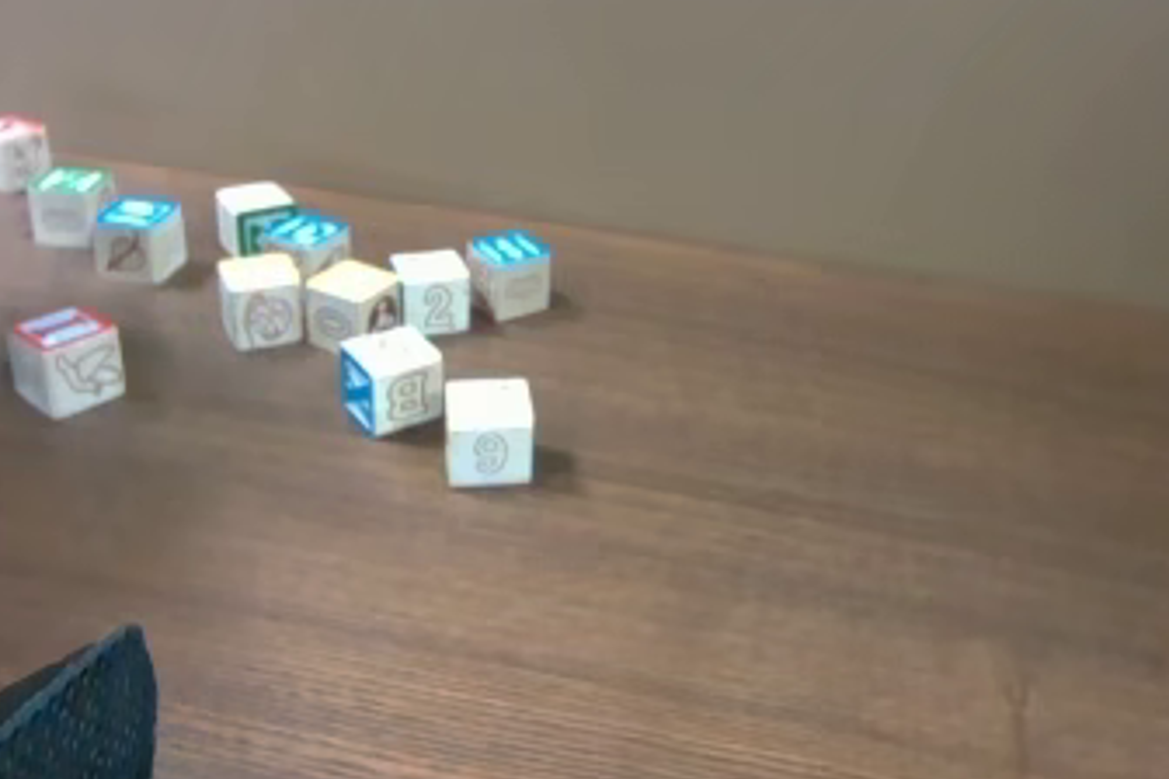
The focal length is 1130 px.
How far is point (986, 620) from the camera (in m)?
0.379
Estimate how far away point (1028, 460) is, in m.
0.470
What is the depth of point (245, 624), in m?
0.343
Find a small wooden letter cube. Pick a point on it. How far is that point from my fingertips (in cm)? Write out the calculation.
Where the fingertips would meet: at (696, 704), depth ≈ 9.5 cm
Small wooden letter cube: at (488, 401), depth ≈ 41.7 cm
Ahead = object depth − fingertip depth = 41.7 − 9.5 = 32.2 cm
Right of the fingertips ≈ -7.7 cm
Down from the fingertips ≈ 0.6 cm
Straight-line distance = √(ahead² + right² + down²) = √(32.2² + (-7.7)² + 0.6²) = 33.1 cm
